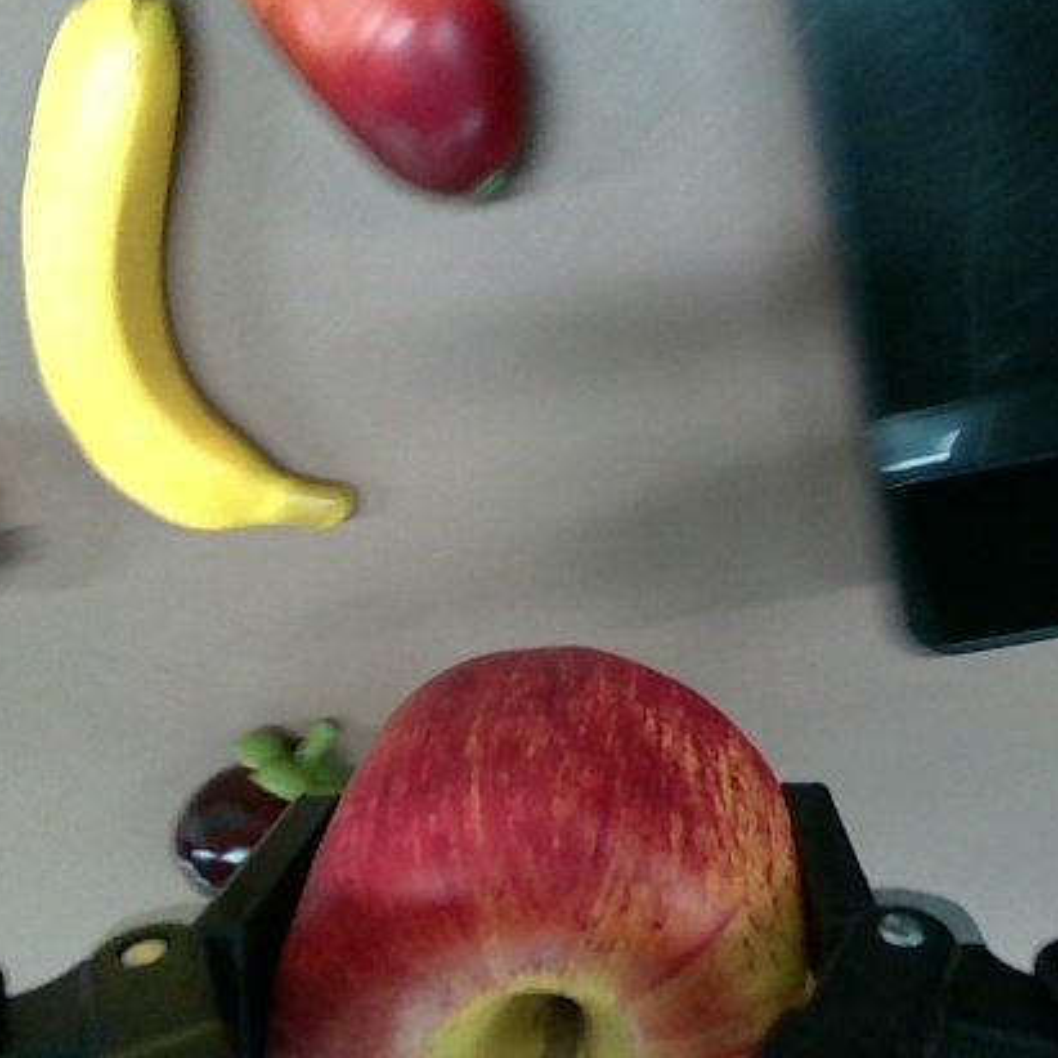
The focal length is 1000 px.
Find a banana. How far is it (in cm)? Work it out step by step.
Location: (129, 402)
Edges: (52, 49), (230, 526)
Span in the image = √((230 - 52)² + (526 - 49)²) = 509 px
True span ≈ 16.3 cm
Distance = focal length × true span / span in the image = 1000 × 16.3 / 509 = 32.0 cm
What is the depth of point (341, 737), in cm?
41.1
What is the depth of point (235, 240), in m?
0.35
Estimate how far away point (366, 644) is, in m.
0.40
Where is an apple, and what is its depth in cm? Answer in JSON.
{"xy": [557, 871], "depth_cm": 11.4}
